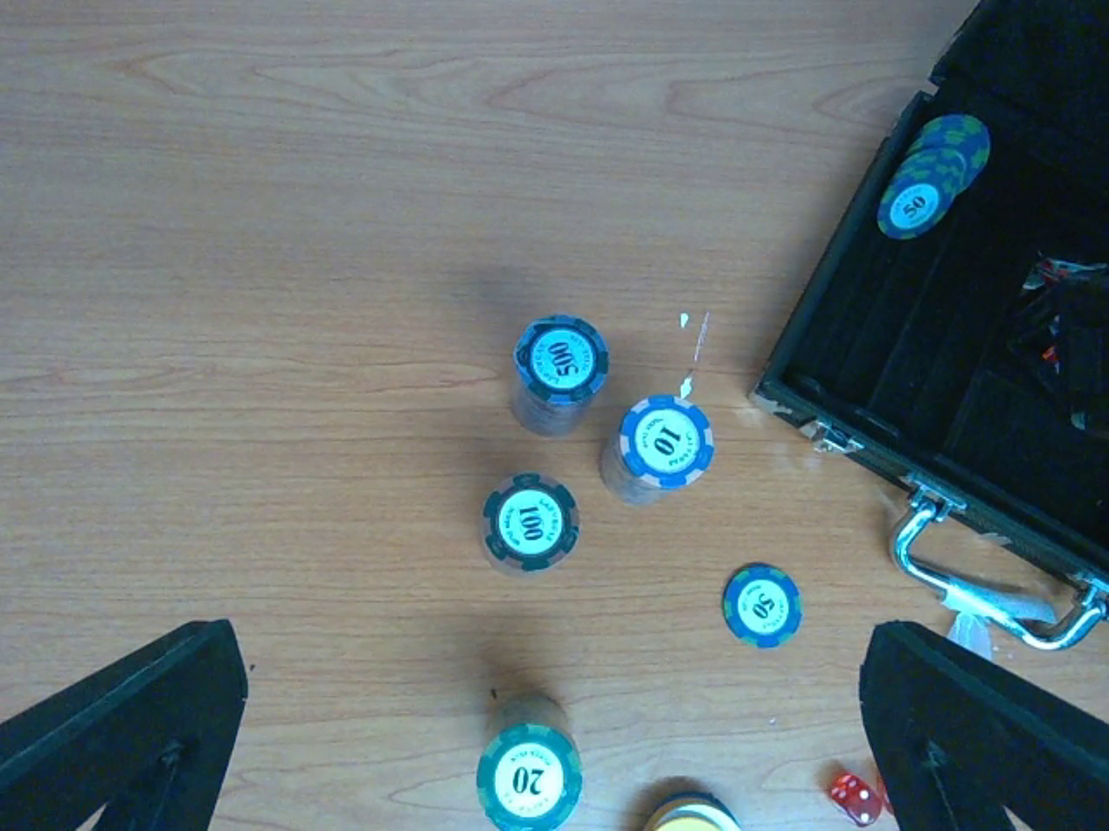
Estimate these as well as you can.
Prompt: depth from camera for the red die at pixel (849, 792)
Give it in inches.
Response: 12.6 in

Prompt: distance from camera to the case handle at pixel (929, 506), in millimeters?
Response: 333 mm

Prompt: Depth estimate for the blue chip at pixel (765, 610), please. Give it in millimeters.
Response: 337 mm

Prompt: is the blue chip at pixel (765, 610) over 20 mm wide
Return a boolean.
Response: True

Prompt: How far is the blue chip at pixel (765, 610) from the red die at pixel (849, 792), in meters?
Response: 0.092 m

